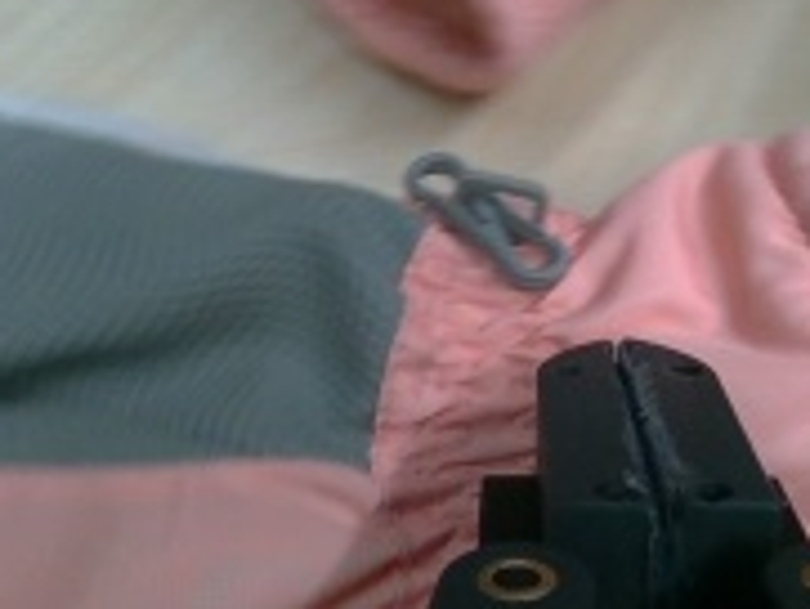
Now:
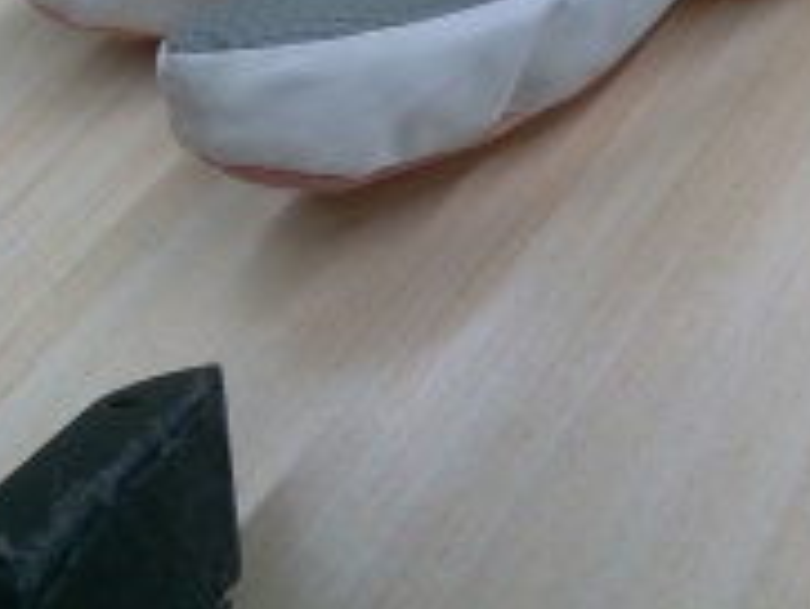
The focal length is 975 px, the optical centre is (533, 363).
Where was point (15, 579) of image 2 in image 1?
on the gripper
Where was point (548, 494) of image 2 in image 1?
out of view
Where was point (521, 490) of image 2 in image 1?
out of view
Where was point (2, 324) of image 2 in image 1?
out of view
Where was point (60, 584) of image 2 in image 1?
on the gripper
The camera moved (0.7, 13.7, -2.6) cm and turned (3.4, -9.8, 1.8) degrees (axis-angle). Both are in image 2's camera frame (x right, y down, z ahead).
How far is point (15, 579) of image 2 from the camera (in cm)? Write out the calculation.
Match in image 1: it moves with the camera, so can't triangulate
Estimated depth ≈ 5.9 cm
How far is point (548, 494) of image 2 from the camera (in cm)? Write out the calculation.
Match in image 1: out of view, so can't triangulate
Estimated depth ≈ 10.7 cm
